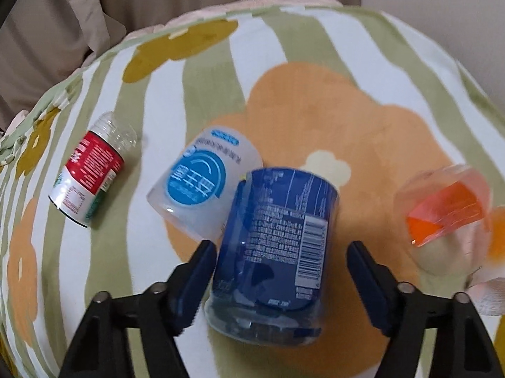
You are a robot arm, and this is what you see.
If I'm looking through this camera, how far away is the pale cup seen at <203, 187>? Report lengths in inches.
About 5.0 inches

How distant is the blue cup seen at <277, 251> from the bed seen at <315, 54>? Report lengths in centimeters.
About 24.1 centimeters

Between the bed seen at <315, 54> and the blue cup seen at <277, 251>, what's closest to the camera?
The blue cup

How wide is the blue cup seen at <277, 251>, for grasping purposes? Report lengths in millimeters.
About 55 millimeters

